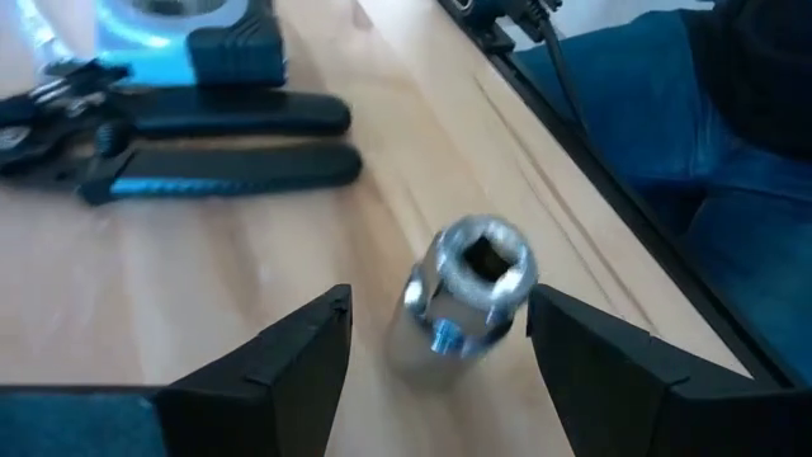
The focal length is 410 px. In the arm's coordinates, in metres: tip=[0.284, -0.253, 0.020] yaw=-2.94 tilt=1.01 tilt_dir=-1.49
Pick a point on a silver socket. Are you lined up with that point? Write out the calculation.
Silver socket: at (472, 279)
Spot straight below the gripper: (446, 303)
Offset right in the picture ≈ -0.001 m
Offset up in the picture ≈ -0.006 m (as if seen from straight overhead; perspective puts the point's pixel above the landing spot)
Picture right, in the arm's axes = (cos(yaw), sin(yaw)) = (cos(-2.94), sin(-2.94)) = (-0.980, -0.200)
Picture up, in the arm's axes = (-sin(yaw), cos(yaw)) = (0.200, -0.980)
Move = offset right × picture right + offset up × picture up = -0.001 × (-0.980, -0.200) + (-0.006) × (0.200, -0.980) = (0.000, 0.006) m
Target = tip + move = (0.284, -0.253) + (0.000, 0.006) = (0.284, -0.247) m
Length of the move = √(0.000² + 0.006²) = 0.006 m
Lined up (within 0.02 m)? 0.006 < 0.02, so yes
